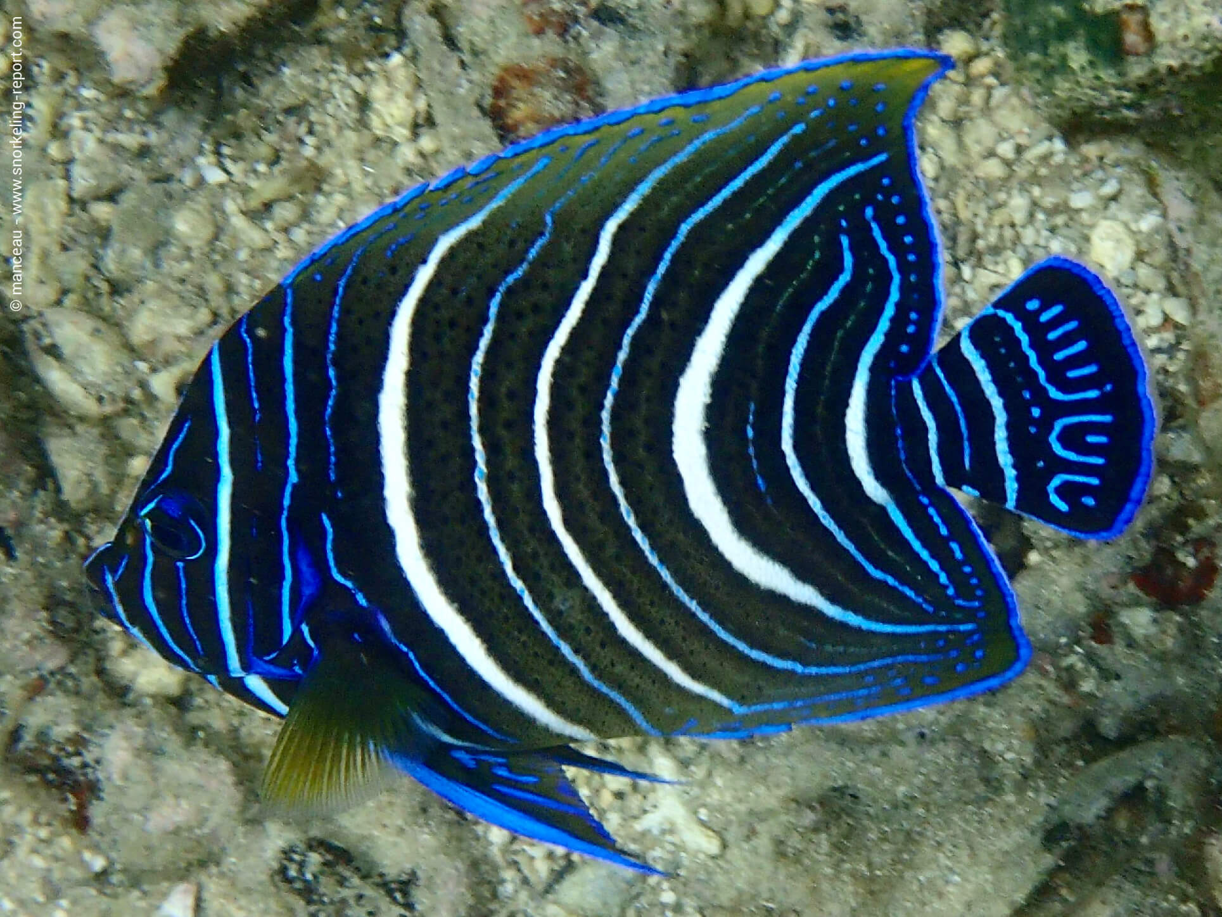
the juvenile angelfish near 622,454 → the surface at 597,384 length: 0.9 cm
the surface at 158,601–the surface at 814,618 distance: 8.1 cm
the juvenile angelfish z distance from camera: 12.8 cm
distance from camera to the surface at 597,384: 12.7 cm
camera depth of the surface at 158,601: 13.5 cm
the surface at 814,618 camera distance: 13.7 cm
